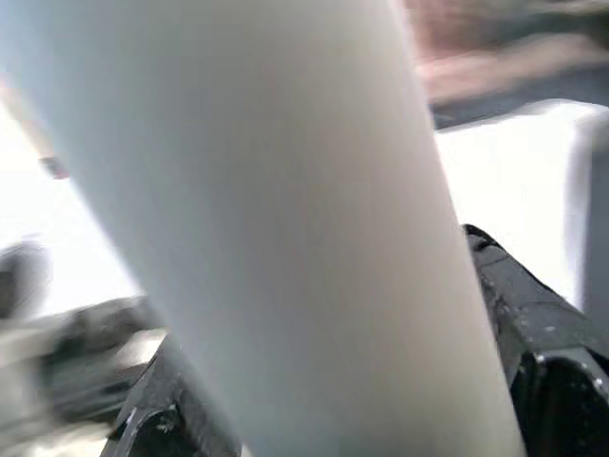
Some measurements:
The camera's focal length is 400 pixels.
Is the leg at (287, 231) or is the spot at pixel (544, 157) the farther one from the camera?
spot at pixel (544, 157)
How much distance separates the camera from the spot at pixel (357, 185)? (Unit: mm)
48
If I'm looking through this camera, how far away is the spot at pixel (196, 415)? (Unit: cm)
6
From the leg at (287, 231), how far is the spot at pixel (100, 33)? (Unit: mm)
28
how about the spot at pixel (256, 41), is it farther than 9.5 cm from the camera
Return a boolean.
false
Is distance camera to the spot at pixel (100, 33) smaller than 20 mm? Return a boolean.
false
